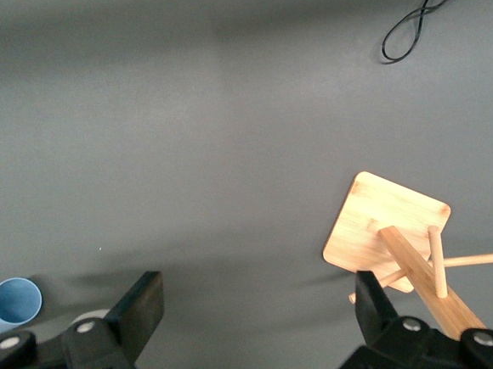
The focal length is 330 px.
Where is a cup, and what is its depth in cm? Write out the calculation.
Position in the image: (17, 300)
Edges: (21, 277), (21, 326)
Span in the image = 326 - 277 = 49 px
True span ≈ 8.0 cm
Distance from the camera = focal length * true span / span in the image = 330 * 8.0 / 49 = 53.9 cm
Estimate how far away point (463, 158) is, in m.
0.516
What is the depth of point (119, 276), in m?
0.576
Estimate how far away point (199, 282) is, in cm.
56.9
